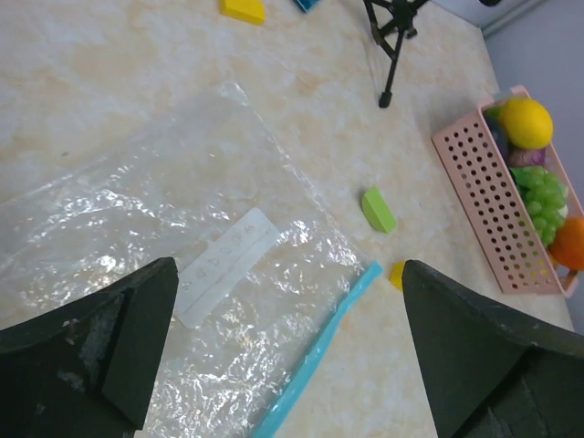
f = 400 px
<question>For this image, determine the depth of the spot at <464, 257>.
1) 564 millimeters
2) 320 millimeters</question>
<answer>1)</answer>
<question>For this image, determine the depth of the white label located at <226, 265>.
1) 603 millimeters
2) 341 millimeters</question>
<answer>2)</answer>
<question>For this image, determine the depth of the spot at <480, 82>.
1) 157 millimeters
2) 765 millimeters
3) 451 millimeters
4) 266 millimeters</question>
<answer>2)</answer>
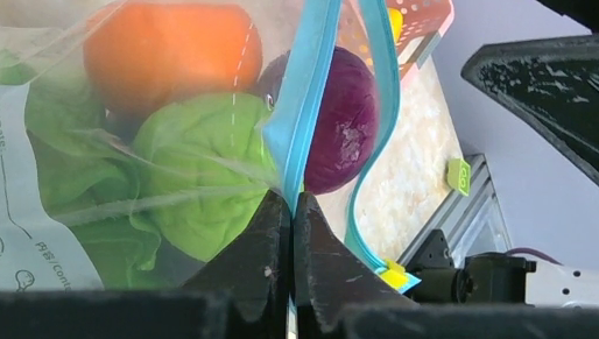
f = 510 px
<question>For this image, determine the depth of the thin teal zipper located at <312, 58>.
1) 299 millimeters
2) 139 millimeters</question>
<answer>2)</answer>
<question>For this image, determine the depth of the spot at <541, 34>.
1) 1202 millimeters
2) 420 millimeters
3) 2035 millimeters
4) 710 millimeters</question>
<answer>4)</answer>
<question>For this image, determine the depth of the spot at <87, 301>.
1) 34 millimeters
2) 69 millimeters</question>
<answer>1)</answer>
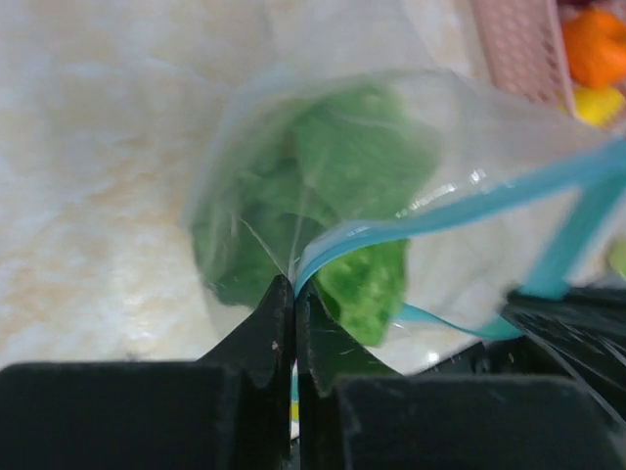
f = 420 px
<question>For this image, determine the depth of the spot at <65, 327>.
1) 524 millimeters
2) 306 millimeters</question>
<answer>2)</answer>
<question>For this image, determine the depth of the spot at <117, 112>.
1) 167 millimeters
2) 302 millimeters</question>
<answer>2)</answer>
<question>For this image, determine the depth of the spot at <403, 40>.
1) 230 millimeters
2) 405 millimeters
3) 713 millimeters</question>
<answer>2)</answer>
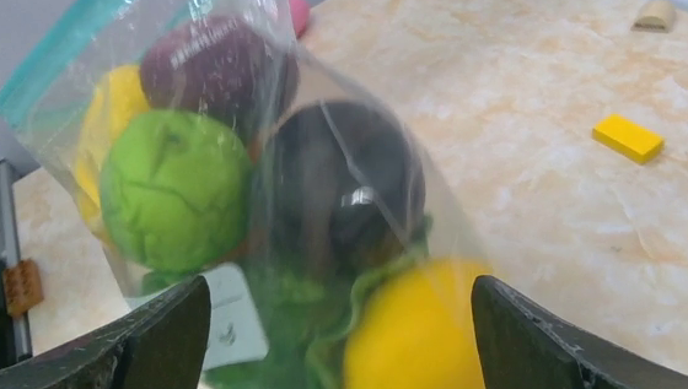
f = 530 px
<question>For this image, determine the depth of the dark purple eggplant located at <344, 185>.
1) 189 millimeters
2) 354 millimeters</question>
<answer>1)</answer>
<question>For this image, determine the depth of the flat yellow block located at <627, 138>.
1) 427 millimeters
2) 829 millimeters
3) 1609 millimeters
4) 3121 millimeters</question>
<answer>1)</answer>
<question>For this image, determine the depth of the spot at <645, 228>.
1) 655 millimeters
2) 381 millimeters
3) 222 millimeters
4) 1125 millimeters</question>
<answer>2)</answer>
